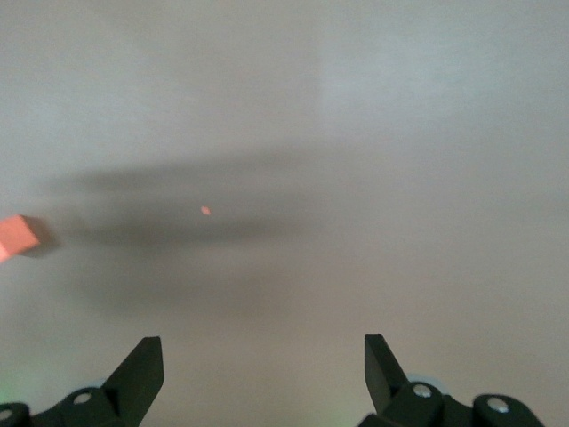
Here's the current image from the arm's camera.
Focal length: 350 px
Prompt: Checking: how far is the spot at pixel (227, 108) from my camera right now? Report lengths in cm.
Response: 51.5

Prompt: How far is the block from where the picture was taken? Report lengths in cm.
Response: 60.7

